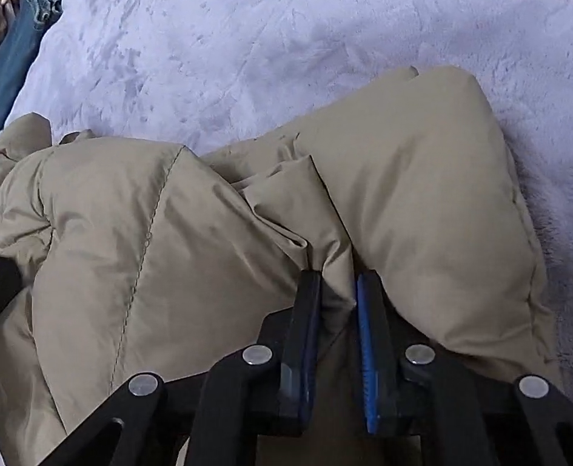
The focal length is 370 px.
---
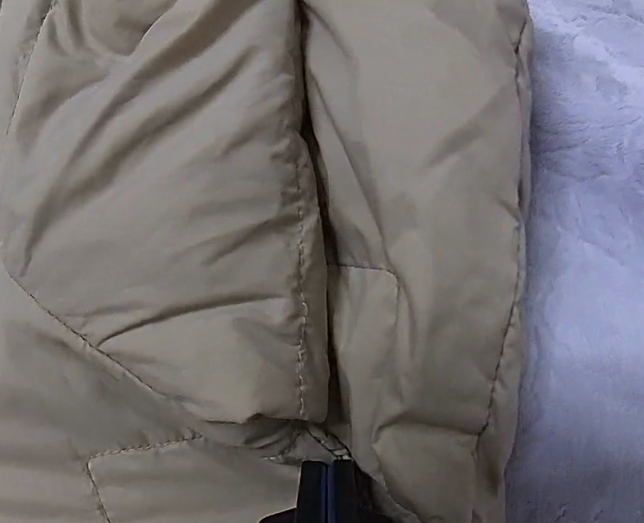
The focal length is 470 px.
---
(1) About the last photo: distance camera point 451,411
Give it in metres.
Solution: I'd estimate 0.097m.
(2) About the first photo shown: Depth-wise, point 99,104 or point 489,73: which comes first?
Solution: Point 489,73 is closer.
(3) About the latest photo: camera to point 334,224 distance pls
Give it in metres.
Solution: Approximately 0.116m.
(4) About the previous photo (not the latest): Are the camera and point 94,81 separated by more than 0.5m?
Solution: no
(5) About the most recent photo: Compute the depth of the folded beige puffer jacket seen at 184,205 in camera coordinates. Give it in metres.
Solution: Looks like 0.113m.
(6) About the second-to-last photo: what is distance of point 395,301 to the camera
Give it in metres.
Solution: I'd say 0.098m.
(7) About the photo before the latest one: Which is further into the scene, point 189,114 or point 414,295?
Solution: Point 189,114, it's more distant.
